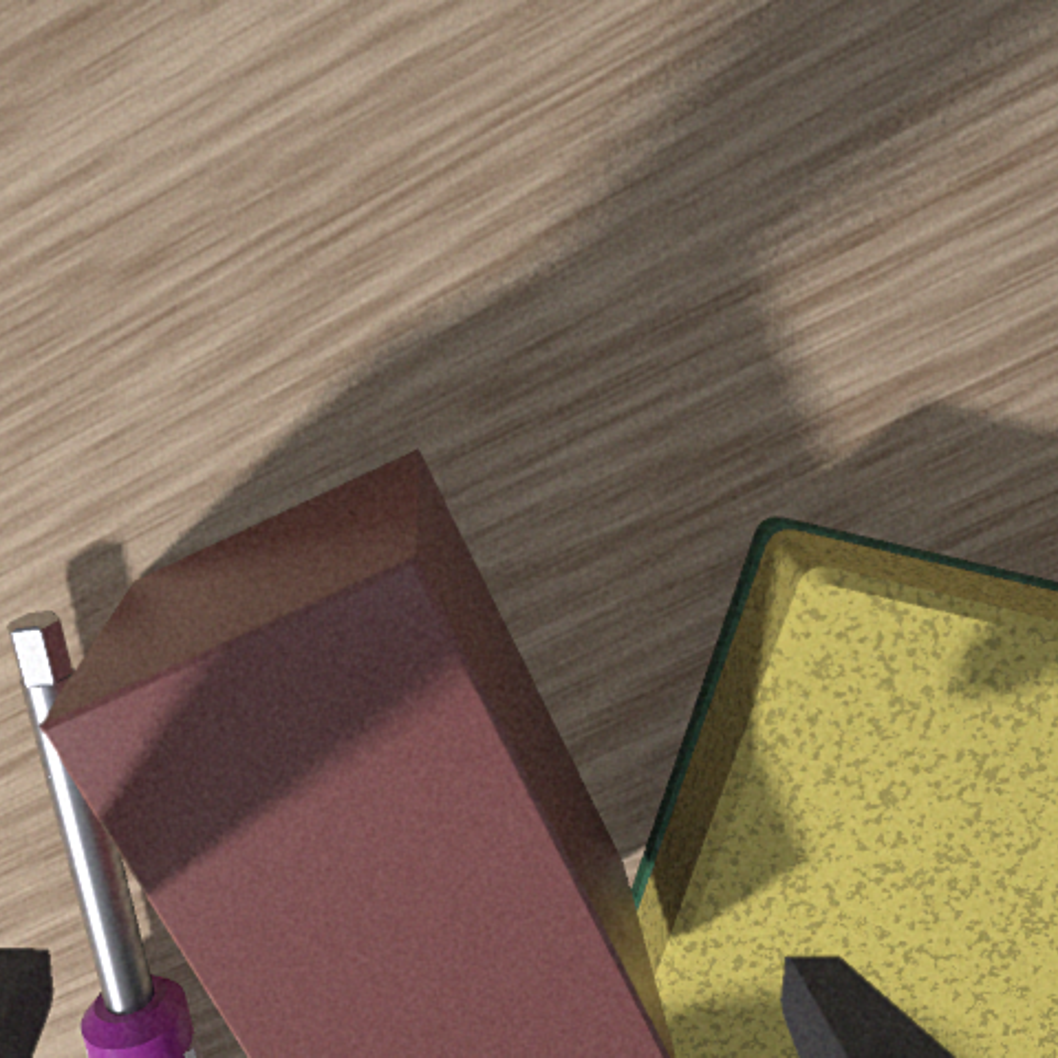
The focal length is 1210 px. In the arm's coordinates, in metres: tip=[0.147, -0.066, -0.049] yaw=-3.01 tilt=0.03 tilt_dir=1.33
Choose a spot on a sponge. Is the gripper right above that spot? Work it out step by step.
Sponge: at (920, 792)
Where the gripper would land: (415, 933)
Offset right in the picture ≈ 0.074 m
Offset up in the picture ≈ 0.006 m
Picture right, in the arm's axes = (cos(yaw), sin(yaw)) = (cos(-3.01), sin(-3.01)) = (-0.991, -0.131)
Picture up, in the arm's axes = (-sin(yaw), cos(yaw)) = (0.131, -0.991)
Move = offset right × picture right + offset up × picture up = 0.074 × (-0.991, -0.131) + 0.006 × (0.131, -0.991) = (-0.073, -0.016) m
Target = tip + move = (0.147, -0.066) + (-0.073, -0.016) = (0.074, -0.082) m
Length of the move = √((-0.073)² + (-0.016)²) = 0.075 m
Lined up (within 0.02 m)? 0.075 ≥ 0.02, so no
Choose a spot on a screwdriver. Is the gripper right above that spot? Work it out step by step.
Screwdriver: at (128, 995)
Where the gripper would land: (415, 933)
Offset right in the picture ≈ -0.051 m
Offset up in the picture ≈ -0.044 m
Picture right, in the arm's axes = (cos(yaw), sin(yaw)) = (cos(-3.01), sin(-3.01)) = (-0.991, -0.131)
Picture up, in the arm's axes = (-sin(yaw), cos(yaw)) = (0.131, -0.991)
Move = offset right × picture right + offset up × picture up = -0.051 × (-0.991, -0.131) + (-0.044) × (0.131, -0.991) = (0.045, 0.050) m
Target = tip + move = (0.147, -0.066) + (0.045, 0.050) = (0.192, -0.016) m
Length of the move = √(0.045² + 0.050²) = 0.067 m
Lined up (within 0.02 m)? 0.067 ≥ 0.02, so no
